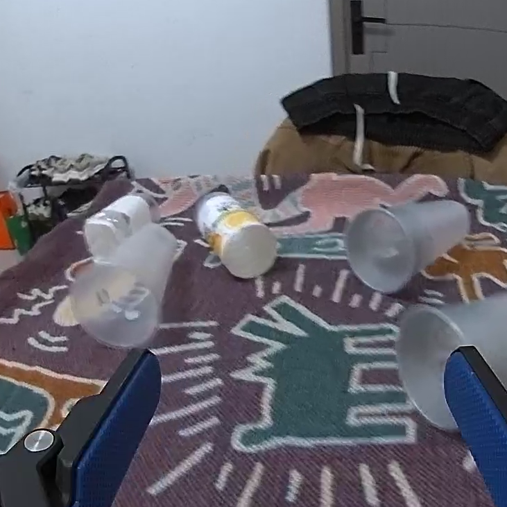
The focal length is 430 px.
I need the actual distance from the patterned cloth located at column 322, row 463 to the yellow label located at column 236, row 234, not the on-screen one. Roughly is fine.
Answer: Around 25 cm.
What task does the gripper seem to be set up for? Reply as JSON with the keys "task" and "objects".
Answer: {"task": "picking up or gathering items lying on a patterned cloth", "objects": ["translucent plastic cups", "bottle or container with a yellow and white label"]}
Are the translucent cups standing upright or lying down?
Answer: Lying on their sides
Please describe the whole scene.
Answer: Several translucent cups and a container with a yellow and white design lie on a purple cloth decorated with cartoon-like figures. Two blue and black gripper fingers reach in from the bottom corners. Behind the cloth are a brown and black garment, a pale wall and a grey door with a dark handle.
